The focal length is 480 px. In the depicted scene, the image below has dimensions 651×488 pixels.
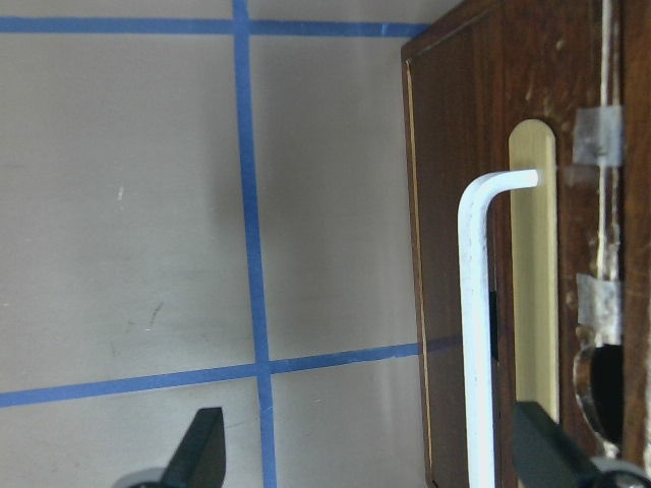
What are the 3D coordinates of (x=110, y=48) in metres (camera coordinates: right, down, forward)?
(-0.142, -0.124, 0.302)

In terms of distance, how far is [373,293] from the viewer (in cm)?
37.1

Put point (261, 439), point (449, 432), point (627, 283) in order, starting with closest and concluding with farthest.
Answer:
point (627, 283)
point (449, 432)
point (261, 439)

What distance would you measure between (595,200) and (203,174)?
0.24 metres

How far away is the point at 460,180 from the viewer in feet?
0.92

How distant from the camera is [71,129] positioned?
1.004ft

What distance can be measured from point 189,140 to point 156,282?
0.10 metres

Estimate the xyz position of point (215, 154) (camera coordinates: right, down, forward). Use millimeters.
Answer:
(-82, -62, 328)

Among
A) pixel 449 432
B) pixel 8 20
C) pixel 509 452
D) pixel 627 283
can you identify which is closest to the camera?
pixel 627 283

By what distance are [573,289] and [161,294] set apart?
0.866 feet

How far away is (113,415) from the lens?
346 mm

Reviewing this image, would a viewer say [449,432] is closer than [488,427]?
No

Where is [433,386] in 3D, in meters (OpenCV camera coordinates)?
(0.077, 0.110, 0.365)

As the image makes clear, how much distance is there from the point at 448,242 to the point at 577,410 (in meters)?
0.13

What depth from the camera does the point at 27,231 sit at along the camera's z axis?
1.022ft

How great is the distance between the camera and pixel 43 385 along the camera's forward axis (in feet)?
1.09

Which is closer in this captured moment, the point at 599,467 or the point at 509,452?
the point at 599,467

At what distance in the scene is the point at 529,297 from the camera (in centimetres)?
21.7

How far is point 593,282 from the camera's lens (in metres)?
0.18

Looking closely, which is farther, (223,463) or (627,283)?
(627,283)

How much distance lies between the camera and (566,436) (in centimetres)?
11.7

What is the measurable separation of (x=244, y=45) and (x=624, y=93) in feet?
0.78

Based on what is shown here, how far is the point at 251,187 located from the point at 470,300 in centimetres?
18.4
